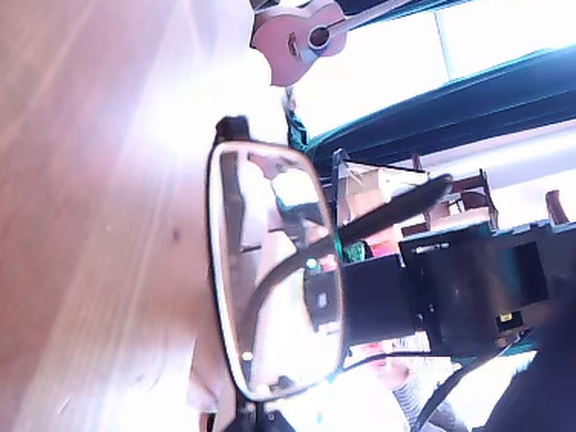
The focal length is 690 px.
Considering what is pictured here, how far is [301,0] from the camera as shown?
353.6 centimetres

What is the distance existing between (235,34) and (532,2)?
3490 mm

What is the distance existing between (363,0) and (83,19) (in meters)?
3.411

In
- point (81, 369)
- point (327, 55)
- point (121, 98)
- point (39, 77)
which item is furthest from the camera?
point (327, 55)

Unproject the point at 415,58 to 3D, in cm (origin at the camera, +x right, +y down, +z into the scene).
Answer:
(66.5, -81.7, 381.1)

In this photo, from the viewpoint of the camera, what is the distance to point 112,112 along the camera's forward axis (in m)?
0.297

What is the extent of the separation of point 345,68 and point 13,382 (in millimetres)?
3820

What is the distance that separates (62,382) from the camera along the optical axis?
214 mm

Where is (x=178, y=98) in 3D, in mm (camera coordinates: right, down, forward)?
(-59, -63, 376)

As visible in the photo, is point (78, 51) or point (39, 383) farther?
point (78, 51)

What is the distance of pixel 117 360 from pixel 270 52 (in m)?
3.254

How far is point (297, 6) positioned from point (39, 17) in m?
3.314

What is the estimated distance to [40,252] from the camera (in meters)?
0.222

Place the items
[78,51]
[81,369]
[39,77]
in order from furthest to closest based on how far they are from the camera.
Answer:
[78,51] → [39,77] → [81,369]

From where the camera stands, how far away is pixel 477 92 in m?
3.628

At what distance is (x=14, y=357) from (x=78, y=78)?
126 millimetres

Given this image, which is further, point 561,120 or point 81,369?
point 561,120

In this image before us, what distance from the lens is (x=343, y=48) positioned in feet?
11.601

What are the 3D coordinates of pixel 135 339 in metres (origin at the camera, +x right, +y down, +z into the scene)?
(-0.060, 0.048, 0.266)

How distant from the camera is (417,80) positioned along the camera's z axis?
3.828m

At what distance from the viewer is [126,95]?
1.031ft

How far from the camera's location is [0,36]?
233mm

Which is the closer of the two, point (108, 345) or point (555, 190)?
point (108, 345)
